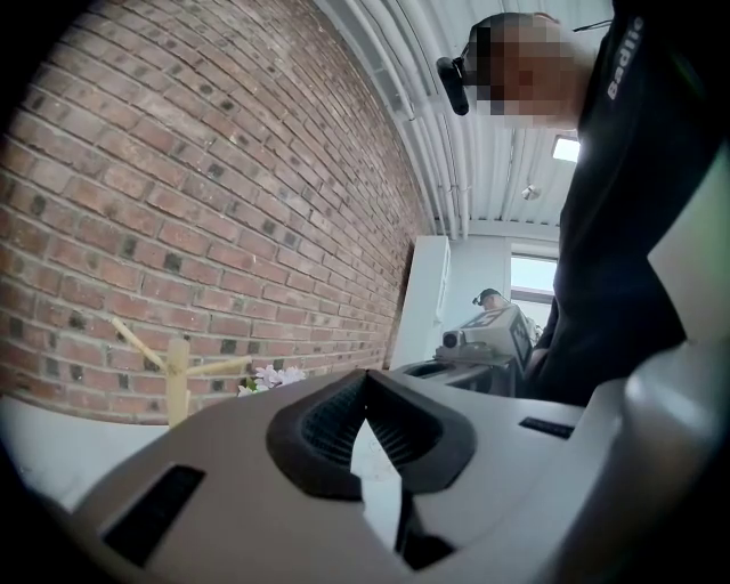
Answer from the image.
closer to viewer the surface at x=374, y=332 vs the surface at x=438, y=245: The surface at x=374, y=332.
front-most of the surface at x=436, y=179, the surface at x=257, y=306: The surface at x=257, y=306.
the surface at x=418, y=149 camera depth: 1208 millimeters.
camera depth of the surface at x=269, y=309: 485 millimeters.
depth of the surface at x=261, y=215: 421 millimeters.
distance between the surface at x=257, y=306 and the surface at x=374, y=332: 799 millimeters.
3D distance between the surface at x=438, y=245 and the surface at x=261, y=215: 1281 millimeters.
